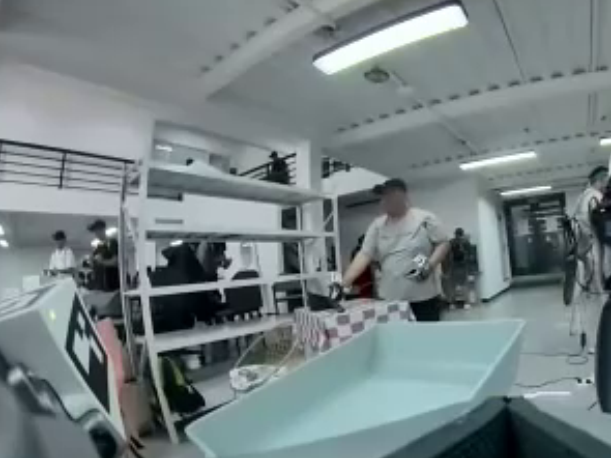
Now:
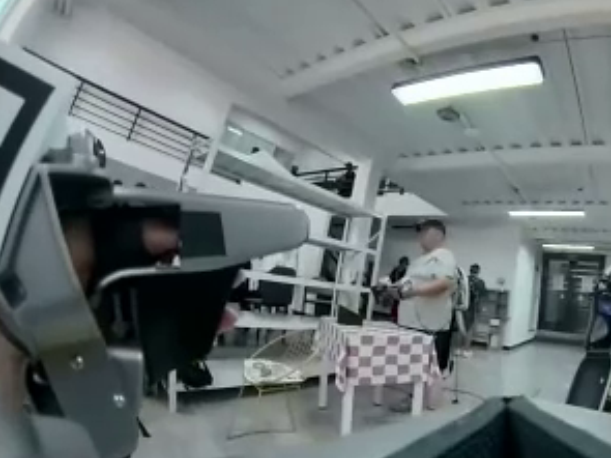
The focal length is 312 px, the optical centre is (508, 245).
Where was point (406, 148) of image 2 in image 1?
[342, 121]
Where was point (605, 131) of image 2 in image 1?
[542, 66]
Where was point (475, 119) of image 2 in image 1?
[405, 75]
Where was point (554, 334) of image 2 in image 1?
[529, 278]
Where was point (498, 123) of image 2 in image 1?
[430, 76]
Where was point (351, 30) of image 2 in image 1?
[259, 10]
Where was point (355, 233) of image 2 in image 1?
[308, 219]
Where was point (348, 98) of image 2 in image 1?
[271, 82]
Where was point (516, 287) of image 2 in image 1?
[482, 240]
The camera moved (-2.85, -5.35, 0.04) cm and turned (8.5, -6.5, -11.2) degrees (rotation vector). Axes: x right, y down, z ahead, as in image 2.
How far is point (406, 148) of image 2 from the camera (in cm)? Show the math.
Same point in image 1: (342, 121)
Lens distortion: too large to triangulate
Depth ≈ 407.0 cm
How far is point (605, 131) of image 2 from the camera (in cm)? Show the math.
Same point in image 1: (542, 66)
Lens distortion: too large to triangulate
Depth ≈ 321.9 cm
